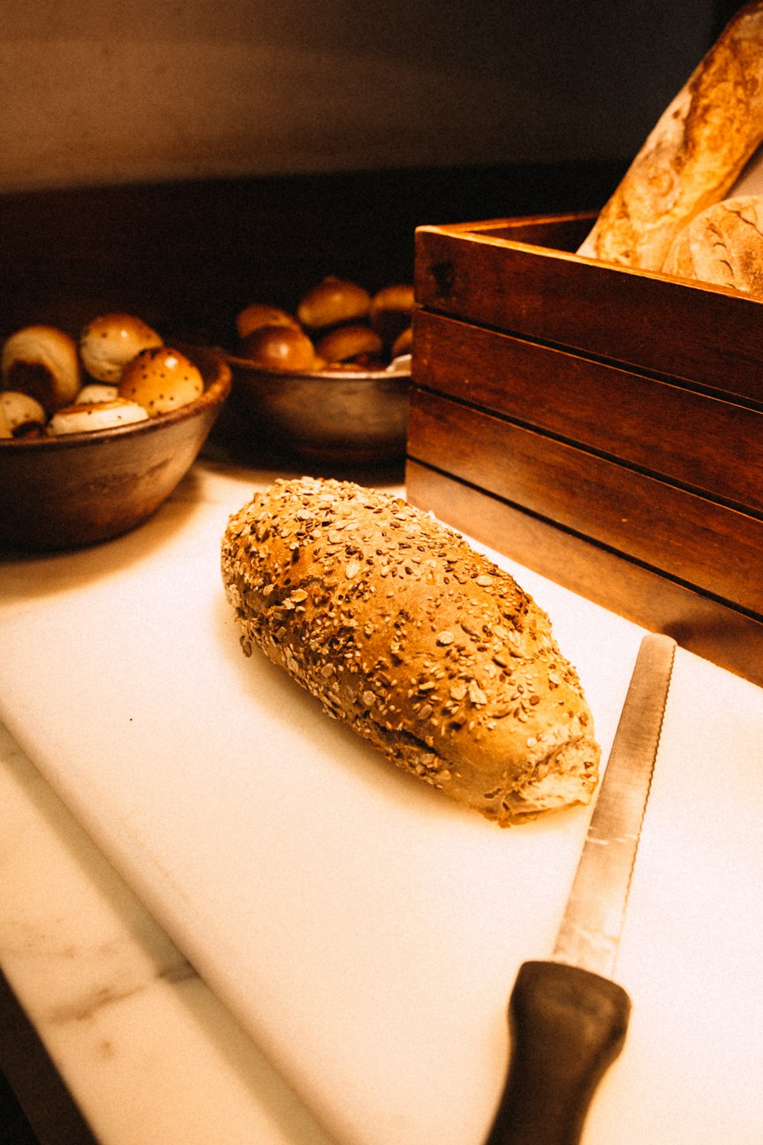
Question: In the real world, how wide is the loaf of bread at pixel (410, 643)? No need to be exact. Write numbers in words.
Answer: Ten centimetres

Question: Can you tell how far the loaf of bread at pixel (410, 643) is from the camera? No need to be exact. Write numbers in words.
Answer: Forty-eight centimetres

